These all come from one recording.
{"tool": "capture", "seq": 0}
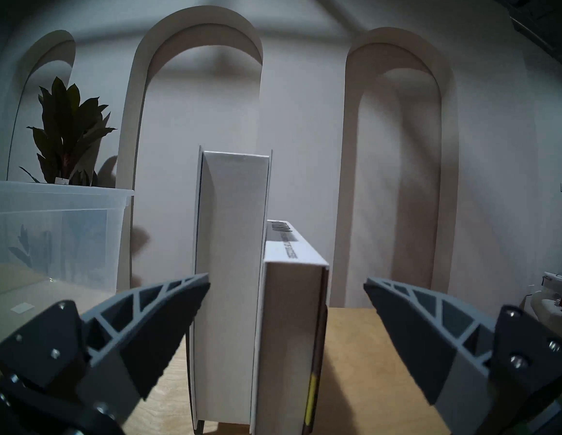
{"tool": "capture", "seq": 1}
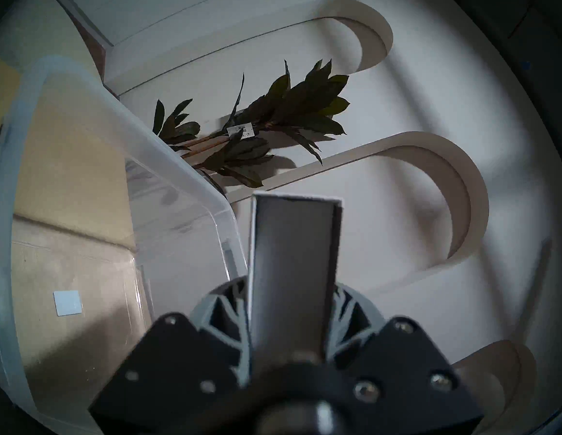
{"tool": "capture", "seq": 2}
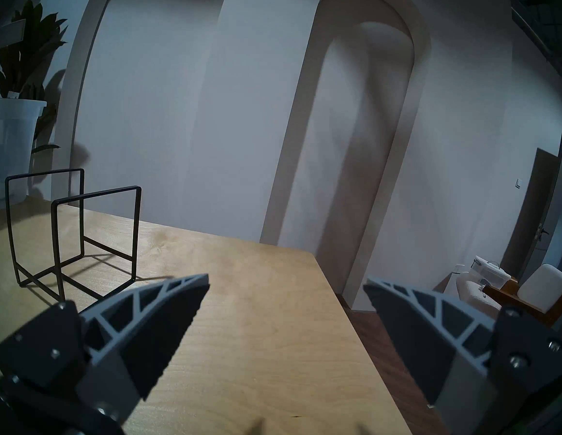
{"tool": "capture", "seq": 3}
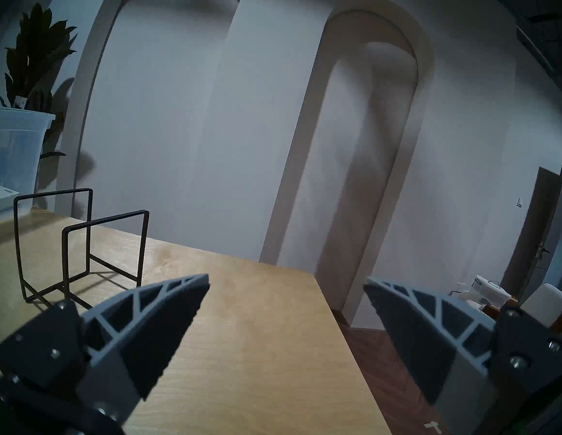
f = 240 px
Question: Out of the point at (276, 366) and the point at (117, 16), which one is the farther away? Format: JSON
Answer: {"estimate": "point at (117, 16)"}

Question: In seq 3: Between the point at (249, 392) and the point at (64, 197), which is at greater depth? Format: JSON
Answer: {"estimate": "point at (64, 197)"}

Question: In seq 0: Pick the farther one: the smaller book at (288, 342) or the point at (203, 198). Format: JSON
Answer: {"estimate": "point at (203, 198)"}

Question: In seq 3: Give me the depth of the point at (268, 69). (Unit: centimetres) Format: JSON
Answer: {"estimate_cm": 120.5}

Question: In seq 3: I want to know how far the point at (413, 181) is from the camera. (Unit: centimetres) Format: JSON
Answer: {"estimate_cm": 148.5}

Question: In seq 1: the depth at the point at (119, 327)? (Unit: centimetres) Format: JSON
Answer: {"estimate_cm": 36.7}

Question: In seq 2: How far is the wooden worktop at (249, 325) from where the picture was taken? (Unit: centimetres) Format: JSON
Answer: {"estimate_cm": 30.5}

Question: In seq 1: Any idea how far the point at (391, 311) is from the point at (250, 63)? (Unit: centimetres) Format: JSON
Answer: {"estimate_cm": 189.8}

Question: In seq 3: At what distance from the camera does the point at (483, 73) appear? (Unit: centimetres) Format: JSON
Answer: {"estimate_cm": 136.1}

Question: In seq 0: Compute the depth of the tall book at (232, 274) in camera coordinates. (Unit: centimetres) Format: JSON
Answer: {"estimate_cm": 16.1}

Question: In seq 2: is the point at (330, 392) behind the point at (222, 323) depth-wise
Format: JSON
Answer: {"estimate": false}

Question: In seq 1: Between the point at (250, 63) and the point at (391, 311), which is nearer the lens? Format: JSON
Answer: {"estimate": "point at (391, 311)"}

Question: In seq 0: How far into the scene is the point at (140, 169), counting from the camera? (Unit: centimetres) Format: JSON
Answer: {"estimate_cm": 146.2}

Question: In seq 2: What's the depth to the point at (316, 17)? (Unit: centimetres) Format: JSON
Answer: {"estimate_cm": 129.2}

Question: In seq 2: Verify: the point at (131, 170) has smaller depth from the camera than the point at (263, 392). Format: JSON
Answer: {"estimate": false}

